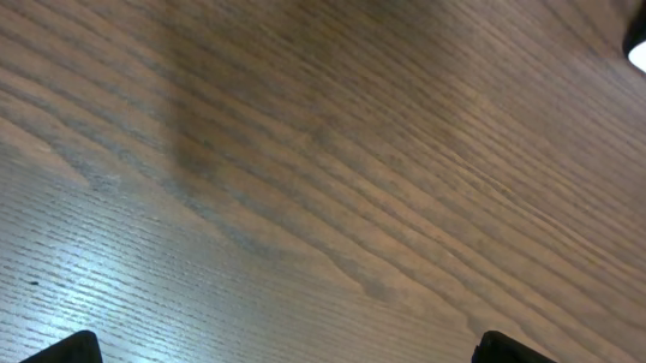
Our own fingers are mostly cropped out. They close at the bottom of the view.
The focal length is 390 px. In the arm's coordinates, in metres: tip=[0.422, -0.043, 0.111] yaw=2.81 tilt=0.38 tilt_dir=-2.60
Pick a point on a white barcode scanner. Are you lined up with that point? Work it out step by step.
White barcode scanner: pixel (645, 37)
Where the gripper would land: (226, 244)
Error right in the picture ≈ 0.245 m
Error up in the picture ≈ 0.118 m
Picture right, in the arm's axes = (cos(yaw), sin(yaw)) = (cos(2.81), sin(2.81)) = (-0.946, 0.326)
Picture up, in the arm's axes = (-sin(yaw), cos(yaw)) = (-0.326, -0.946)
Move = error right * picture right + error up * picture up = 0.245 * (-0.946, 0.326) + 0.118 * (-0.326, -0.946) = (-0.270, -0.032) m
Target = tip + move = (0.422, -0.043) + (-0.270, -0.032) = (0.152, -0.075) m
Length of the move = sqrt((-0.270)^2 + (-0.032)^2) = 0.272 m
Lined up (within 0.02 m)? 0.272 >= 0.02, so no
